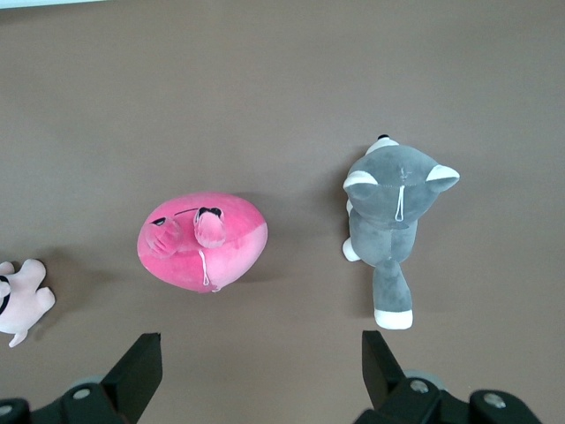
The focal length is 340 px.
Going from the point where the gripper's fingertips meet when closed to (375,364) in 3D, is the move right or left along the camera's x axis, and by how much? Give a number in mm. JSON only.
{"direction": "right", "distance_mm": 44}

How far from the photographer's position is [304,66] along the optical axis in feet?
1.85

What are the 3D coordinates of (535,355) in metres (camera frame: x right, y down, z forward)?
(0.431, 0.244, 0.582)

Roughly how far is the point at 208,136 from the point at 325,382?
476 mm

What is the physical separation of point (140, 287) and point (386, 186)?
453 mm

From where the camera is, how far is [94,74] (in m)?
0.58

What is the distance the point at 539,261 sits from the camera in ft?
1.87

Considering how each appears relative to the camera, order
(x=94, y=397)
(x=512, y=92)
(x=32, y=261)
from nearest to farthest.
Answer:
(x=94, y=397) < (x=512, y=92) < (x=32, y=261)

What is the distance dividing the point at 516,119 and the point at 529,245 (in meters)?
0.21

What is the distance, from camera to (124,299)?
606 millimetres

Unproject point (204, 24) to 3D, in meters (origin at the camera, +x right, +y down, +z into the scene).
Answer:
(-0.134, -0.316, 0.567)

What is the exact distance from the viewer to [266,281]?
593 millimetres

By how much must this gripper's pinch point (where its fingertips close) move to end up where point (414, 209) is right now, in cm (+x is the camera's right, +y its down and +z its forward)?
(17.6, -6.4, 27.1)

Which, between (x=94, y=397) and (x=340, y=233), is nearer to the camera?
(x=94, y=397)

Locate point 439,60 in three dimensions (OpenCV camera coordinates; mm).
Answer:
(253, -250, 554)

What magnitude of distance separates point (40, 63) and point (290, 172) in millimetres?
472

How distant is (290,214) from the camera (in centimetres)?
58.3

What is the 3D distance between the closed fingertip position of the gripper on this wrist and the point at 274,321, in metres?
0.45

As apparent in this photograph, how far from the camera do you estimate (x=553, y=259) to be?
1.867 ft

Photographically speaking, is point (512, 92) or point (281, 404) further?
point (281, 404)

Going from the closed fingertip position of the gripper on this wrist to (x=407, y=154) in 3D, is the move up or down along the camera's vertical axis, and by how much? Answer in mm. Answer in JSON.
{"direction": "up", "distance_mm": 133}

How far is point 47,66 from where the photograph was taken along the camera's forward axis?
58.3 cm

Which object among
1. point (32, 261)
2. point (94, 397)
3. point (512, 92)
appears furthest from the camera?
point (32, 261)

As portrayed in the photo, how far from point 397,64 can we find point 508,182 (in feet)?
0.88

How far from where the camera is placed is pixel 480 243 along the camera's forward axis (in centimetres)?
57.3

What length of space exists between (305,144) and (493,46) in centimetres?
34.3

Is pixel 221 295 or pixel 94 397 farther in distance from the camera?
pixel 221 295
